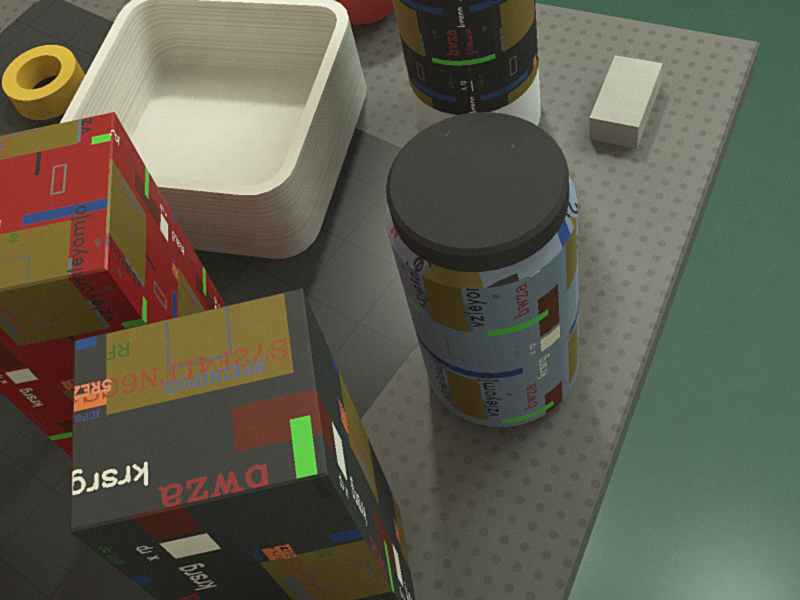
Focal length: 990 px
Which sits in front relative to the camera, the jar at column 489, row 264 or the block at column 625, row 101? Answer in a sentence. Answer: Comparing the jar at column 489, row 264 and the block at column 625, row 101, the smaller distance from the camera belongs to the jar.
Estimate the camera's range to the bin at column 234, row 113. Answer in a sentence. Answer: Along the camera's viewing axis, the bin at column 234, row 113 is 25.1 inches out.
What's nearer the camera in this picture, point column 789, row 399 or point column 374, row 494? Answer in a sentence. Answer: Point column 789, row 399 and point column 374, row 494 differ in depth, and the closer of them is point column 374, row 494.
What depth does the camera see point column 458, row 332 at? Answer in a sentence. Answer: Looking through the camera, point column 458, row 332 is about 16.4 inches away.
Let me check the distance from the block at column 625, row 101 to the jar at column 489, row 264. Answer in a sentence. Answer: The jar at column 489, row 264 lies at a distance from the block at column 625, row 101 of about 9.5 inches.
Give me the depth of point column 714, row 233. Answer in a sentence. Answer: The z-distance from the camera to point column 714, row 233 is 53.1 inches.
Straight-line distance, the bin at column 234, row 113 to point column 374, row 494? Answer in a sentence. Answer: Measured point to point, the bin at column 234, row 113 and point column 374, row 494 are 13.2 inches apart.
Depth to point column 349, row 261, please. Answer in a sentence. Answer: Point column 349, row 261 has a depth from the camera of 22.2 inches.
